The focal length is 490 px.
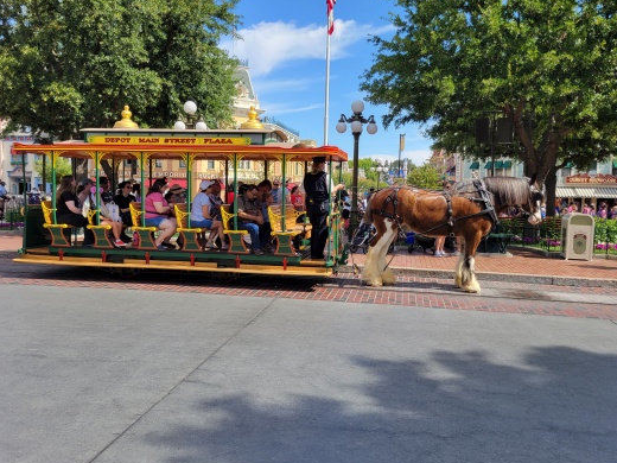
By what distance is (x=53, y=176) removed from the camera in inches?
377

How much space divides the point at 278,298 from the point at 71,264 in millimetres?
4326

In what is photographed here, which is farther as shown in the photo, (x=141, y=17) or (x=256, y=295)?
(x=141, y=17)

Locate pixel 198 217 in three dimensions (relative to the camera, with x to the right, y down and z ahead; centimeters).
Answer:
(-213, -27, 963)

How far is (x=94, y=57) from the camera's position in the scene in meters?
14.6

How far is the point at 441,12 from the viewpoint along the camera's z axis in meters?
15.2

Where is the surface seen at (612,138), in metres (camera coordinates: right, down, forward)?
(11.01, -3.37, 17.31)

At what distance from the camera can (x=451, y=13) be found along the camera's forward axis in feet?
48.3

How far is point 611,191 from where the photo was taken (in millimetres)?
42681

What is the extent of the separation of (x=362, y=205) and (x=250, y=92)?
46201 mm

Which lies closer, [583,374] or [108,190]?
[583,374]

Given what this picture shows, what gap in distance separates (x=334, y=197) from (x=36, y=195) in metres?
21.4

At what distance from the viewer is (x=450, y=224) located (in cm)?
888

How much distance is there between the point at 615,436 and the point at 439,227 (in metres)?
5.63

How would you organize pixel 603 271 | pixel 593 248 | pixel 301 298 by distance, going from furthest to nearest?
1. pixel 593 248
2. pixel 603 271
3. pixel 301 298

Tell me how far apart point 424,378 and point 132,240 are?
752cm

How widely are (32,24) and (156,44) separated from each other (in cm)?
372

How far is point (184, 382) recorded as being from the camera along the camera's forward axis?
177 inches

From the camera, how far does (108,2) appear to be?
14588 millimetres

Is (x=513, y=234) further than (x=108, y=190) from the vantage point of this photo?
Yes

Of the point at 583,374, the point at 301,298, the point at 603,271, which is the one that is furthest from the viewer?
the point at 603,271

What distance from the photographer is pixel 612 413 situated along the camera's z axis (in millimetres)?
3992

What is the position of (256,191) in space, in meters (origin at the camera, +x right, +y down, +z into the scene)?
(-1.08, -0.84, 10.36)
